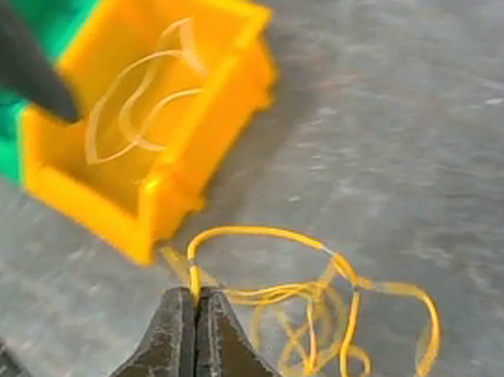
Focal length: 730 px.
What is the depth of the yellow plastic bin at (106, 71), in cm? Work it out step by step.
Actual size ≈ 13.1 cm
Edges: (68, 47), (226, 152)
Size in pixels = √((226 - 68)² + (152 - 47)²) = 190 px
Depth = focal length × actual size / size in pixels = 730 × 13.1 / 190 = 50.3 cm
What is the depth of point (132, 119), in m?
0.554
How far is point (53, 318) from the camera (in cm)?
52.8
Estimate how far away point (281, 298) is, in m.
0.479
